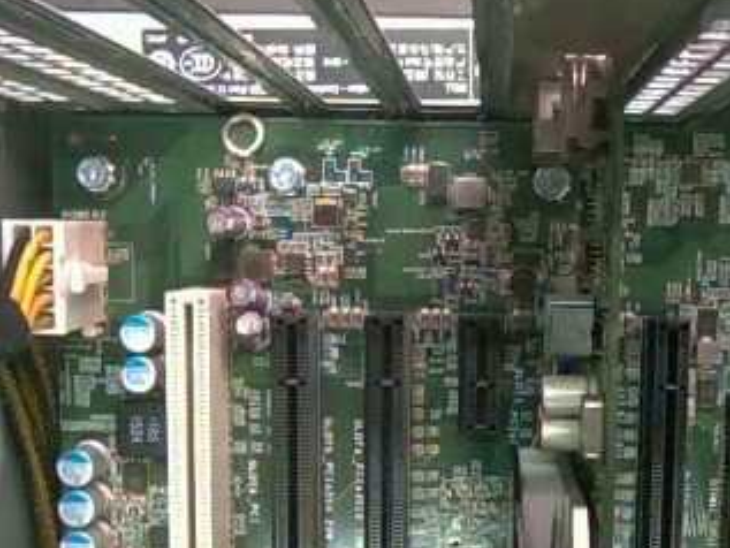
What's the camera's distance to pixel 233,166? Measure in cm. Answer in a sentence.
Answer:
The distance between the lens and pixel 233,166 is 21 centimeters.
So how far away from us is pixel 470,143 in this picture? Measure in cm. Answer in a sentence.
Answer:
Pixel 470,143 sits 20 centimeters from the camera.
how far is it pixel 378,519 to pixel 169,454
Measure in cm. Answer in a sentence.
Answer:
The direct distance between pixel 378,519 and pixel 169,454 works out to 5 centimeters.
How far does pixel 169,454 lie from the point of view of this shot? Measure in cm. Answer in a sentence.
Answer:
In this image, the depth of pixel 169,454 is roughly 20 centimeters.
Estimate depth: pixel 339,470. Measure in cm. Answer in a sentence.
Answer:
Relative to the camera, pixel 339,470 sits at a depth of 21 centimeters.
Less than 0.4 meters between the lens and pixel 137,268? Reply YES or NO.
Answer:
YES
